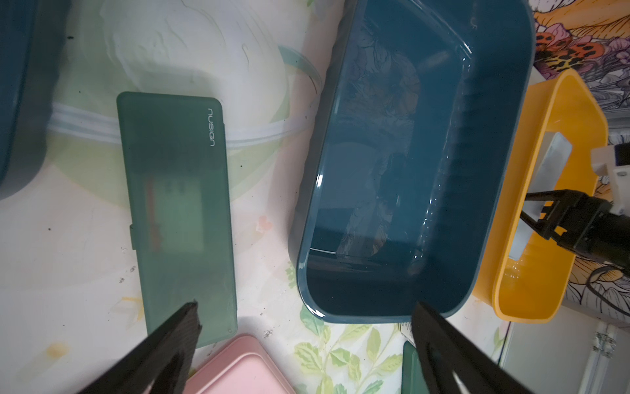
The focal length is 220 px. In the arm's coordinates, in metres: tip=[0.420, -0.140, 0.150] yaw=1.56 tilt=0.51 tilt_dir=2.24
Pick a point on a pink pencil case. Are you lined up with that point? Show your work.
Pink pencil case: pixel (241, 370)
Going straight down, the gripper lands at: (252, 223)
Offset right in the image ≈ -0.020 m
Offset up in the image ≈ -0.121 m
Image right, in the arm's axes = (cos(yaw), sin(yaw)) = (cos(1.56), sin(1.56)) = (0.011, 1.000)
Image up, in the arm's axes = (-sin(yaw), cos(yaw)) = (-1.000, 0.011)
Move = offset right · image right + offset up · image up = -0.020 · (0.011, 1.000) + (-0.121) · (-1.000, 0.011) = (0.121, -0.021) m
Goal = tip + move = (0.420, -0.140) + (0.121, -0.021) = (0.541, -0.161) m
Length of the move = √(0.121² + (-0.021)²) = 0.123 m
Lined up (within 0.02 m)? 0.123 ≥ 0.02, so no
